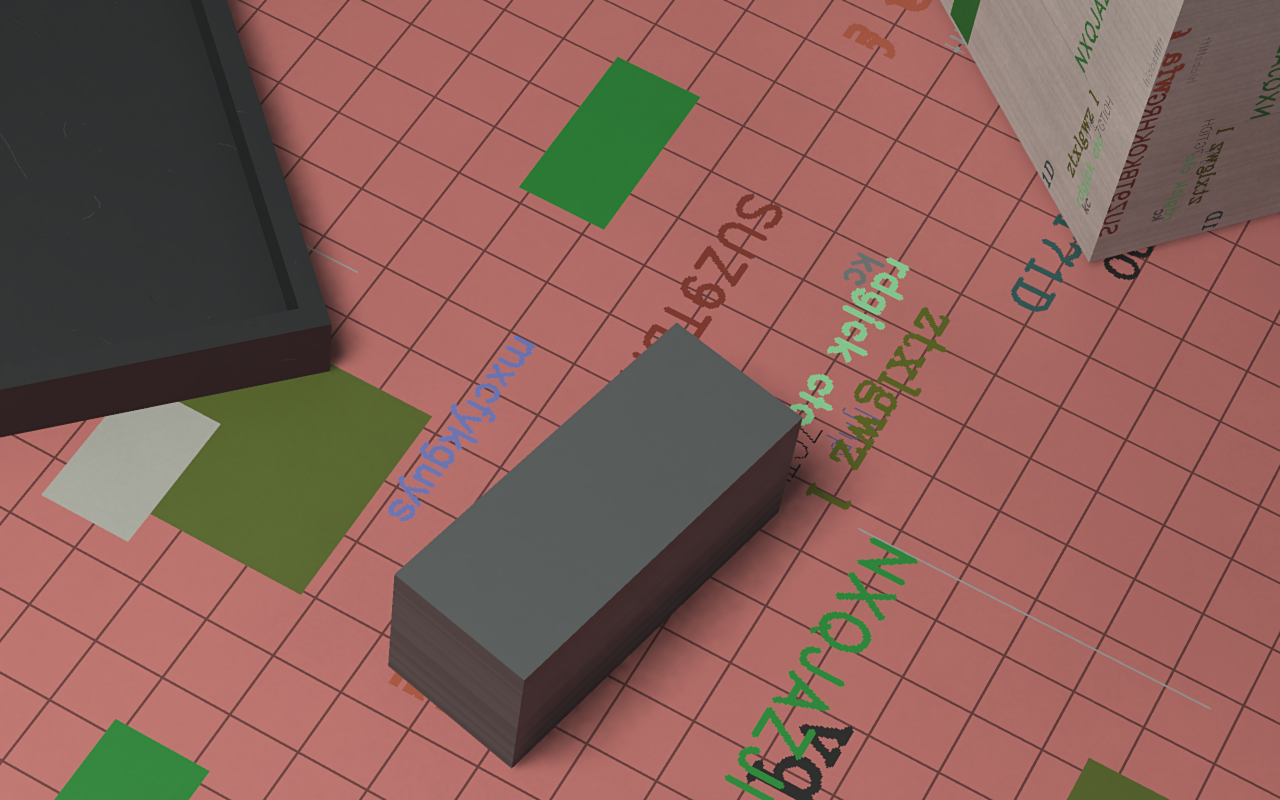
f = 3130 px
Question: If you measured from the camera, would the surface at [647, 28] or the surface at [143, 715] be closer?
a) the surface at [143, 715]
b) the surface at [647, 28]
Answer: a) the surface at [143, 715]

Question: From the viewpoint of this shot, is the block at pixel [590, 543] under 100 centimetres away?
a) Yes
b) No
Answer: a) Yes

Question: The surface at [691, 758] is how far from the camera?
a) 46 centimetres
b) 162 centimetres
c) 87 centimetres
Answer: a) 46 centimetres

